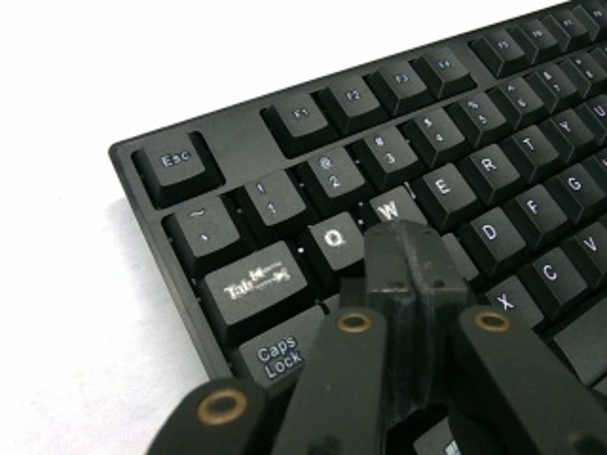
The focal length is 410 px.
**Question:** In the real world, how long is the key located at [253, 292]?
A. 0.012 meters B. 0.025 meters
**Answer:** B. 0.025 meters

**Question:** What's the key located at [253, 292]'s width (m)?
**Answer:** 0.017 meters.

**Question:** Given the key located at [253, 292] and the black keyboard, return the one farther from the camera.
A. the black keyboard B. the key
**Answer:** A. the black keyboard

